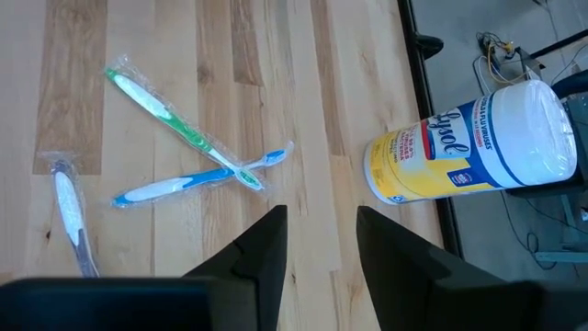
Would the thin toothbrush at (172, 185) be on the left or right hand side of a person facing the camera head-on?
right
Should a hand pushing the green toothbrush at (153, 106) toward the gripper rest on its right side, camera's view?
no
